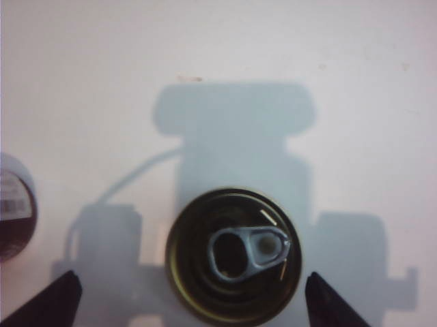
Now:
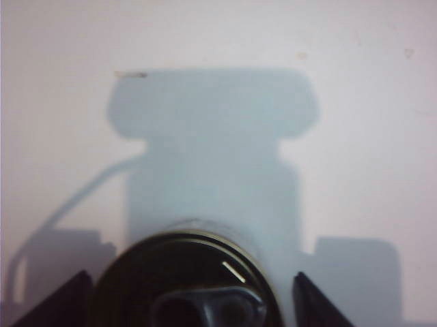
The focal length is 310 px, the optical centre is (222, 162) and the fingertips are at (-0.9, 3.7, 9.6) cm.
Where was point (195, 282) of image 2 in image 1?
[240, 224]
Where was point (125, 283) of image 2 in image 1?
[191, 224]
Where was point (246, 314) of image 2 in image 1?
[276, 246]
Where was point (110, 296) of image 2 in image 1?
[181, 233]
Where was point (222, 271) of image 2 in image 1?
[259, 216]
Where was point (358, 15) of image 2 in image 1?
[367, 35]
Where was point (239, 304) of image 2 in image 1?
[271, 239]
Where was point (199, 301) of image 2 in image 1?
[244, 235]
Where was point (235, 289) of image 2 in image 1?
[269, 228]
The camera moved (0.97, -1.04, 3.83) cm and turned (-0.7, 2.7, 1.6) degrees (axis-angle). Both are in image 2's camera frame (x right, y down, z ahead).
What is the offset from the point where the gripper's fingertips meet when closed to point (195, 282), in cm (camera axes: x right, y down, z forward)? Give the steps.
Same point in image 1: (240, 224)
Lens distortion: small
Without the rotation = (240, 224) rotated by (0.7, -2.7, -1.6) degrees = (227, 220)
Parallax in y = 220 - 282 = -62 px
Pixels from centre = 220 - 162 = 58 px
Depth = (focal length * move down - pixels from centre * move ahead) / parallax = (310 * (-1.04) - 58 * 3.83) / (-62) = (-322.4 - 222.14) / (-62) = -544.54 / (-62) = 8.8 cm
Right of the camera = (x - centre x) * depth / focal length = (195 - 222) * 8.8 / 310 = -0.8 cm
Down from the camera = (y - centre y) * depth / focal length = (282 - 162) * 8.8 / 310 = 3.4 cm
Offset = (right, down, depth) - fingertips = (-0.8, 3.4, 8.8) - (-0.9, 3.7, 9.6) = (0.1, -0.3, -0.8) cm
Between the fingers? yes
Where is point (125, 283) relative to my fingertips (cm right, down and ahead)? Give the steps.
Same point in image 1: (191, 224)
Lens distortion: small
Without the rotation = (191, 224) rotated by (0.7, -2.7, -1.6) degrees = (178, 221)
Parallax in y = 221 - 283 = -62 px
Pixels from centre = 221 - 162 = 59 px
Depth = (focal length * move down - pixels from centre * move ahead) / parallax = (310 * (-1.04) - 59 * 3.83) / (-62) = (-322.4 - 225.97) / (-62) = -548.37 / (-62) = 8.8 cm
Right of the camera = (x - centre x) * depth / focal length = (125 - 222) * 8.8 / 310 = -2.8 cm
Down from the camera = (y - centre y) * depth / focal length = (283 - 162) * 8.8 / 310 = 3.4 cm
Offset = (right, down, depth) - fingertips = (-2.8, 3.4, 8.8) - (-0.9, 3.7, 9.6) = (-1.9, -0.3, -0.8) cm
Between the fingers? yes
